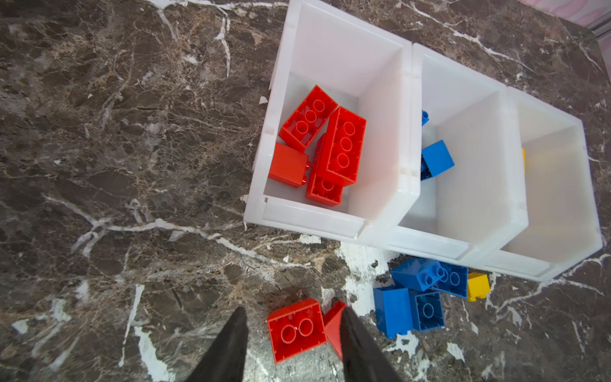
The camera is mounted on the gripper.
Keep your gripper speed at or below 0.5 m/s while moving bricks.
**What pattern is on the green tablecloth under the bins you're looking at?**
It's not a green tablecloth; it's a dark brown marbled surface.

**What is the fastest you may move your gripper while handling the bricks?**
I may move my gripper at up to 0.5 m/s.

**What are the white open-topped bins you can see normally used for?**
Storing and sorting small items.

**Now determine: pixel (167, 104) or pixel (136, 295), which is farther from the camera?**
Pixel (167, 104) is deeper.

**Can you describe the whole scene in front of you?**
I see a row of three joined white bins on a dark brown marbled surface, with toy building bricks in and around them. My dark gripper fingers are at the bottom edge, near some loose bricks. Some bricks are already sorted by colour in the bins.

**How much distance lies between pixel (102, 28) and the white bins at (330, 221), point to point? Roughly is fine.**
Straight line: 28cm.

